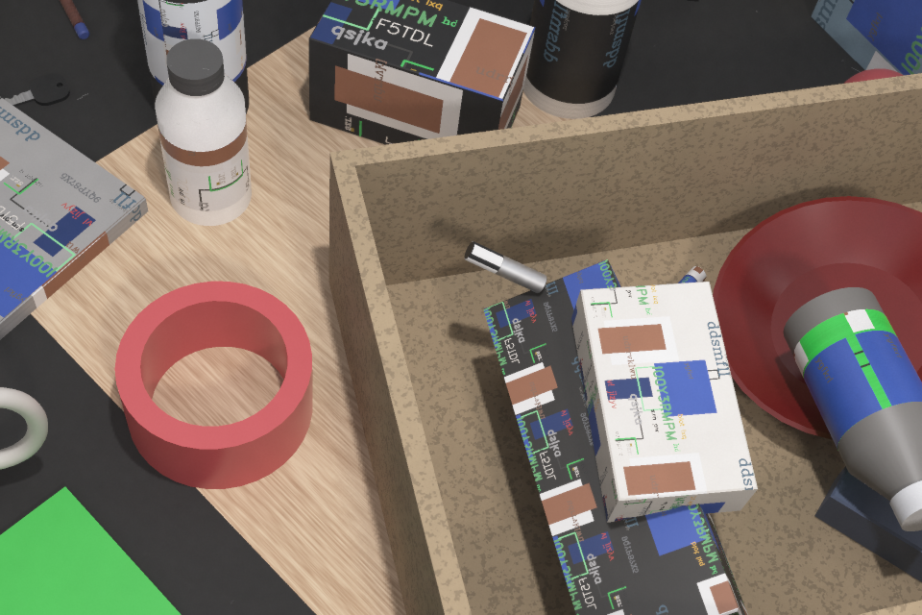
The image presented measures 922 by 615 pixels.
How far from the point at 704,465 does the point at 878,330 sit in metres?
0.144

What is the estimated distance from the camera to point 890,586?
67.8 centimetres

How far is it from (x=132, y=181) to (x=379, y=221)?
0.182m

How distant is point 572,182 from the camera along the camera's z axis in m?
0.711

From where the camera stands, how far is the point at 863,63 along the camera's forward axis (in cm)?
89.0

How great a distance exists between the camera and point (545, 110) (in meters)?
0.841

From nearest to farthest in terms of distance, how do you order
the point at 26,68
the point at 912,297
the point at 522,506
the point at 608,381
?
1. the point at 608,381
2. the point at 522,506
3. the point at 912,297
4. the point at 26,68

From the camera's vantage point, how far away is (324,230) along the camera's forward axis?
2.542ft

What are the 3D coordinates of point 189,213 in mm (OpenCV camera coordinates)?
(-163, -56, 761)

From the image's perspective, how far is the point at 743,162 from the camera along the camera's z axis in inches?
29.03

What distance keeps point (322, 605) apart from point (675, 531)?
18.7 cm

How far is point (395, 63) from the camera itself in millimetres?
753

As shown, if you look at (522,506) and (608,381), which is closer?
(608,381)

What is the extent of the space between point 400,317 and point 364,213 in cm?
12.0

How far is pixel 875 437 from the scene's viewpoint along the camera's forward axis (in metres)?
0.627

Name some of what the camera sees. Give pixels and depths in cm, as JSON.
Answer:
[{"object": "key", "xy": [43, 91], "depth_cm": 81.0}]

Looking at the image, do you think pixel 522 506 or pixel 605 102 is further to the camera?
pixel 605 102

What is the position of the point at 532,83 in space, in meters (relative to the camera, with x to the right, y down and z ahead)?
(0.047, -0.148, 0.834)
